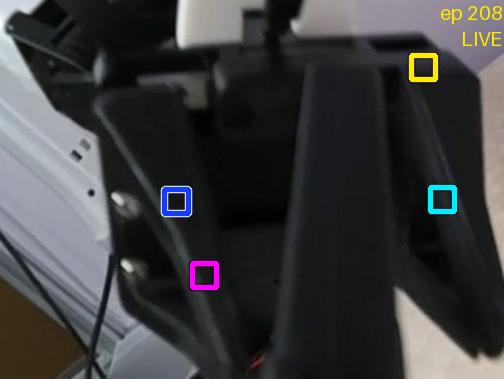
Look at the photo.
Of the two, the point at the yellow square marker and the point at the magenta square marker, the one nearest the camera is the point at the magenta square marker.
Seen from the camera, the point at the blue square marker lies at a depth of 17.7 centimeters.
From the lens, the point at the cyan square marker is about 18.7 centimeters away.
